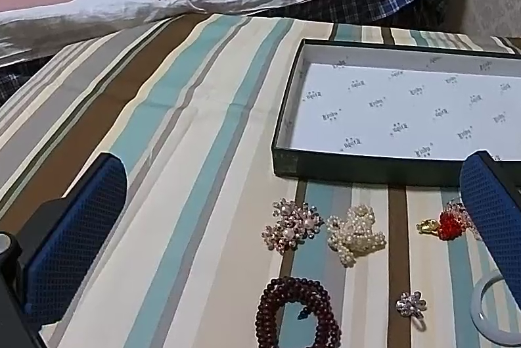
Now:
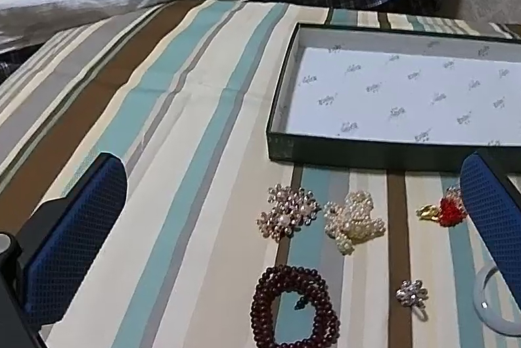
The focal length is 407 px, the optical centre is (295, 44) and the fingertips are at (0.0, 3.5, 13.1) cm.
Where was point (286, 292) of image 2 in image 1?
[290, 302]
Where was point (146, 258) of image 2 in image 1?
[155, 269]
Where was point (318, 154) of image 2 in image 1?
[322, 169]
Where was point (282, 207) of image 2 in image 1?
[287, 221]
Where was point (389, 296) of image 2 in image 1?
[389, 307]
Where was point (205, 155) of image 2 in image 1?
[212, 169]
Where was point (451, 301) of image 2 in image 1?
[448, 312]
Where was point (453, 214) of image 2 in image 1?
[452, 227]
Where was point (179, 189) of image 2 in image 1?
[187, 202]
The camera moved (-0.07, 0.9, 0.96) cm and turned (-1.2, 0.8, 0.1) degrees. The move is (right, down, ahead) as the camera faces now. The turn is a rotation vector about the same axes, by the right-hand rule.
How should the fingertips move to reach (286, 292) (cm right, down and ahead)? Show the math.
Same point in image 1: (290, 302)
Lens distortion: too large to triangulate
Estimated depth ≈ 24.2 cm
Right of the camera ≈ -0.6 cm
Down from the camera ≈ 17.1 cm
From the fingertips = (right, down, depth) - fingertips = (-0.6, 17.1, 24.2) - (0.0, 3.5, 13.1) = (-0.6, 13.6, 11.1) cm
Between the fingers? no
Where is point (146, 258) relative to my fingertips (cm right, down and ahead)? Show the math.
Same point in image 1: (155, 269)
Lens distortion: too large to triangulate
Estimated depth ≈ 25.7 cm
Right of the camera ≈ -11.1 cm
Down from the camera ≈ 15.9 cm
From the fingertips = (right, down, depth) - fingertips = (-11.1, 15.9, 25.7) - (0.0, 3.5, 13.1) = (-11.1, 12.4, 12.6) cm
Between the fingers? no
